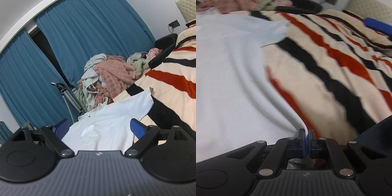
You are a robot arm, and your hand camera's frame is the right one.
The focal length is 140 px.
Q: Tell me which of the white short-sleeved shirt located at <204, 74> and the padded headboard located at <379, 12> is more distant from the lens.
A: padded headboard
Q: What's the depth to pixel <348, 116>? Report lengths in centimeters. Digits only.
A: 30.9
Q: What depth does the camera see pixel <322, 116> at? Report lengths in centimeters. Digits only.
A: 28.7
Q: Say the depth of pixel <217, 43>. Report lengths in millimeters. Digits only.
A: 325
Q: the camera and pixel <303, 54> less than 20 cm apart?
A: no
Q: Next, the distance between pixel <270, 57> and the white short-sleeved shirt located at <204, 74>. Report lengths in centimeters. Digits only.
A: 21.3
